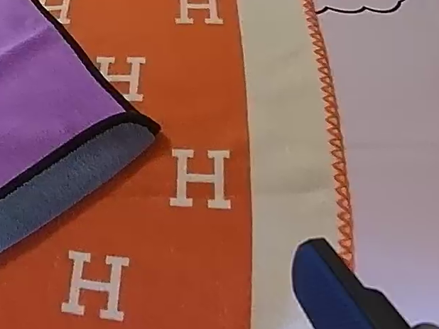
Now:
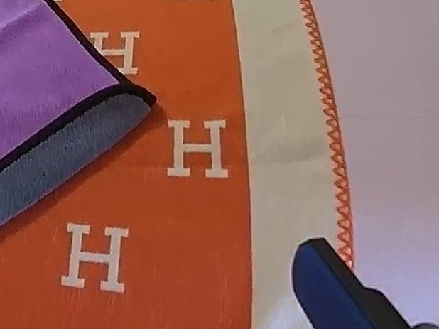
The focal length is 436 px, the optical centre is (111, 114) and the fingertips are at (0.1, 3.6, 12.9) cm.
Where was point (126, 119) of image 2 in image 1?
[130, 148]
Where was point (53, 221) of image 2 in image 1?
[55, 248]
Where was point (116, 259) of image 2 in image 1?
[116, 288]
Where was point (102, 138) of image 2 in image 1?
[105, 167]
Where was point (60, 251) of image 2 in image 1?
[61, 278]
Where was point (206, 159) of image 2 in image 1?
[209, 189]
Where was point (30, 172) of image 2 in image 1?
[32, 199]
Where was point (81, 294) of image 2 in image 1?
[80, 321]
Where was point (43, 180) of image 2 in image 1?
[46, 207]
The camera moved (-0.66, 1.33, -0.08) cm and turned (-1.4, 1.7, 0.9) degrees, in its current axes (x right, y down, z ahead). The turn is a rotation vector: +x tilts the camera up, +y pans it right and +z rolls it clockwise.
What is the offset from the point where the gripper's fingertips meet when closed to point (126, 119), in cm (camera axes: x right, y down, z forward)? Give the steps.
Same point in image 1: (130, 148)
Lens distortion: small
Without the rotation = (130, 148) rotated by (1.4, -1.7, -0.9) degrees = (117, 137)
Parallax in y = 137 − 119 = 18 px
Pixels from centre = 137 − 114 = 23 px
Depth = (focal length × move down − pixels from centre × move ahead) / parallax = (436 × 1.33 − 23 × (-0.08)) / 18 = (579.88 − (-1.84)) / 18 = 581.72 / 18 = 32.3 cm
Right of the camera = (x − centre x) × depth / focal length = (126 − 111) × 32.3 / 436 = 1.1 cm
Down from the camera = (y − centre y) × depth / focal length = (119 − 114) × 32.3 / 436 = 0.4 cm
From the fingertips = (right, down, depth) − fingertips = (1.1, 0.4, 32.3) − (0.1, 3.6, 12.9) = (1.0, -3.2, 19.4) cm
Would closing now pinch that exact spot? no
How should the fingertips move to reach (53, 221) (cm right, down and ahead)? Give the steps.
Same point in image 1: (55, 248)
Lens distortion: too large to triangulate
Estimated depth ≈ 31.0 cm
Right of the camera ≈ -4.2 cm
Down from the camera ≈ 7.8 cm
From the fingertips = (right, down, depth) − fingertips = (-4.2, 7.8, 31.0) − (0.1, 3.6, 12.9) = (-4.3, 4.2, 18.1) cm
Would closing now pinch that exact spot? no
